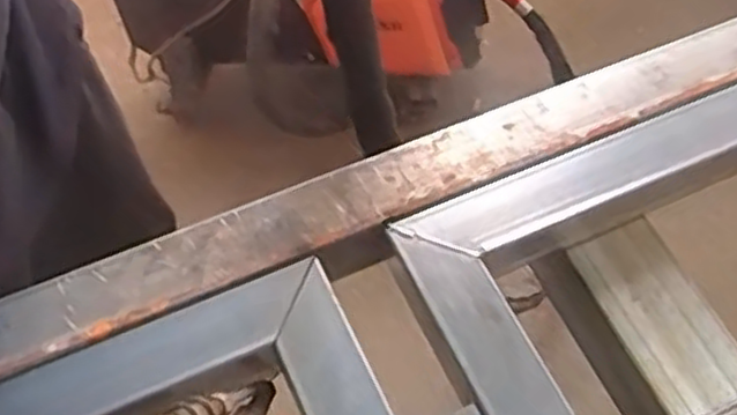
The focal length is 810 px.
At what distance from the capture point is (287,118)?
139.7 centimetres

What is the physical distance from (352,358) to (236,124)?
1.249 m

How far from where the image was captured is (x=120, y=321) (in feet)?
1.390

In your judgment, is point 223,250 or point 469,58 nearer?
point 223,250

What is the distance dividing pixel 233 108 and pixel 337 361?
1259mm

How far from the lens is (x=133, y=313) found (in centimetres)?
42.6

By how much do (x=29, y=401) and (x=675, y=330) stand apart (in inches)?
13.73

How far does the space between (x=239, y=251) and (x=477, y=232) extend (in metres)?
0.131

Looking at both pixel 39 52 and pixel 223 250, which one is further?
pixel 39 52

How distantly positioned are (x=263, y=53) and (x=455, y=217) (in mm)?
1021

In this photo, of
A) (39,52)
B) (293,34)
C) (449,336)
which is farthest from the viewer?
(293,34)

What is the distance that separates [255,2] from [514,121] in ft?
3.151

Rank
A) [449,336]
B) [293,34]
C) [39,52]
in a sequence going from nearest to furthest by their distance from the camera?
1. [449,336]
2. [39,52]
3. [293,34]

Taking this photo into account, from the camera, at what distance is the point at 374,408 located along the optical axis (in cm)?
39.8

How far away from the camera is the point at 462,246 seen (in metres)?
0.445

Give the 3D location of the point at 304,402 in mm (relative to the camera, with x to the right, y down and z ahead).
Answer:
(-32, 96, 400)

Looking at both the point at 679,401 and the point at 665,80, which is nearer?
the point at 679,401

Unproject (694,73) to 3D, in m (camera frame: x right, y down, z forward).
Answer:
(0.207, -0.085, 0.512)

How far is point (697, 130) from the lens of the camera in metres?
0.490

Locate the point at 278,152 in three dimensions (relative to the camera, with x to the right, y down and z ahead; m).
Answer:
(-0.175, -0.109, 1.604)

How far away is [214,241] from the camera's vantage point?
0.448 meters

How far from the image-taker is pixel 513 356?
0.409 meters

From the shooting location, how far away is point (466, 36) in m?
1.439
